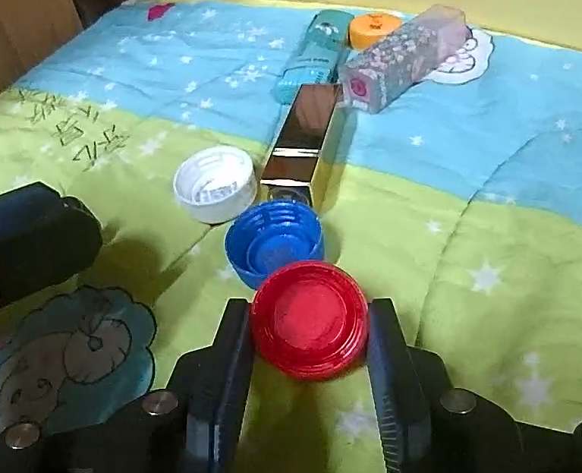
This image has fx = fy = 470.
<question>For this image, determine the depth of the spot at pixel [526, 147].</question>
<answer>About 16.6 cm.</answer>
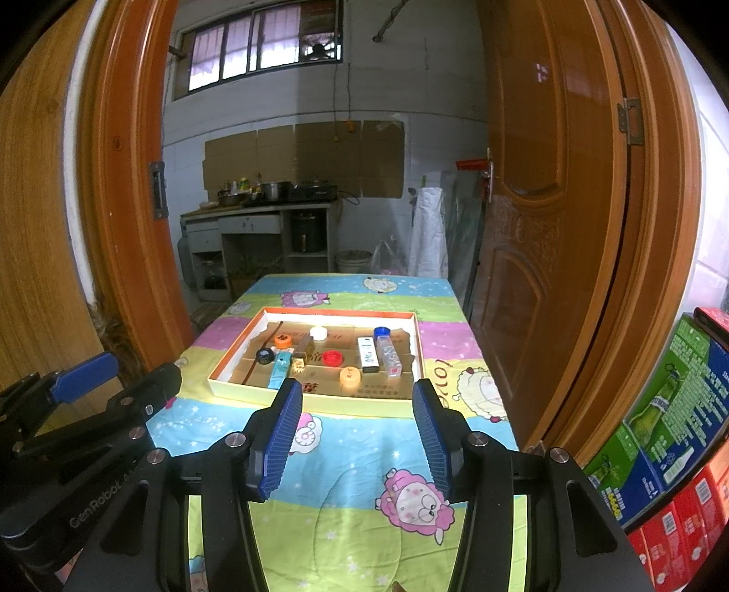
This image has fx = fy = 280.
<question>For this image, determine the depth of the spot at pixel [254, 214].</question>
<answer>About 178.4 cm.</answer>
